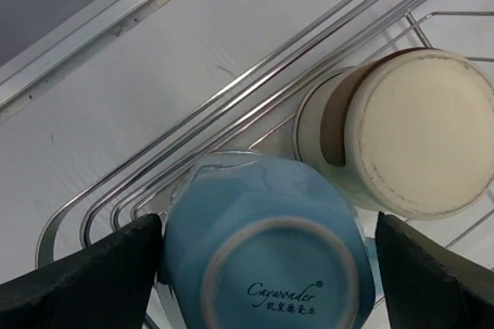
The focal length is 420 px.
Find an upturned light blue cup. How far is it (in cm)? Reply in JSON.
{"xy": [271, 287], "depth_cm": 12.1}
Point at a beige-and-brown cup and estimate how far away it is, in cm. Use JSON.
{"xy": [423, 134], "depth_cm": 15.3}
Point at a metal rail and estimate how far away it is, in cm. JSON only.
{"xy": [96, 16], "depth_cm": 24.4}
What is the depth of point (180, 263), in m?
0.118
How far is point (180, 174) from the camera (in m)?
0.249
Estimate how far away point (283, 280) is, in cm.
12.2
